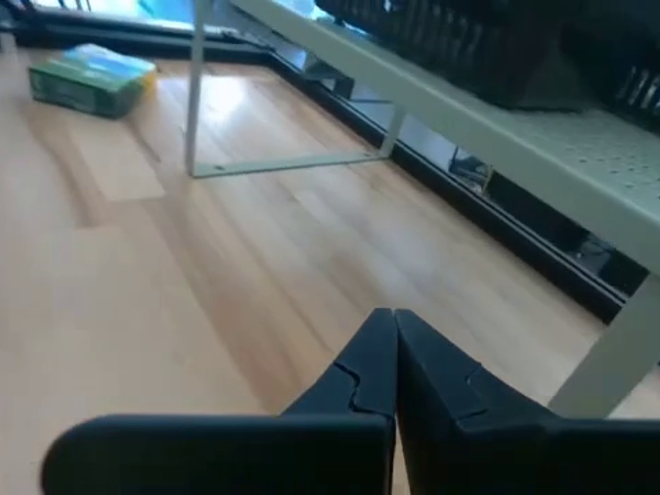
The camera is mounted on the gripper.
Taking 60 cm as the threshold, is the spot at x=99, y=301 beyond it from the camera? No.
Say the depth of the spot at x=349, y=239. 35.2 cm.
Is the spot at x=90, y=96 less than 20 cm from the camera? No.
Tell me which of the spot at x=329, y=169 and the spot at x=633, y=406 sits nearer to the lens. The spot at x=633, y=406.
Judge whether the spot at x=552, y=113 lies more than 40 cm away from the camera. No.
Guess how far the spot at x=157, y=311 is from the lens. 24.9 cm.
